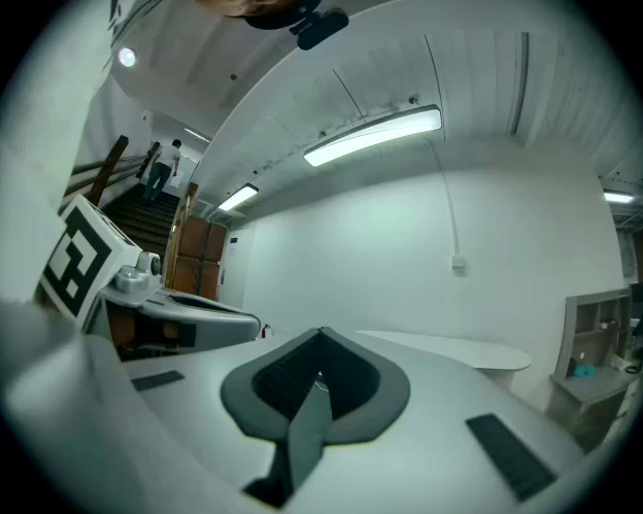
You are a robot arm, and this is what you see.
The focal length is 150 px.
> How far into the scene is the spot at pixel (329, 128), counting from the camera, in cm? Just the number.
128.9
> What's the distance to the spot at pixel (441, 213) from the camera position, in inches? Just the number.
42.2
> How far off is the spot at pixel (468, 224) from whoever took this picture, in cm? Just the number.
92.5
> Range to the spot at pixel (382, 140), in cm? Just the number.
99.9
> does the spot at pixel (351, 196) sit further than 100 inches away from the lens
no
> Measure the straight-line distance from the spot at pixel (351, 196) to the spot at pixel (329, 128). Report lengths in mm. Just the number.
762
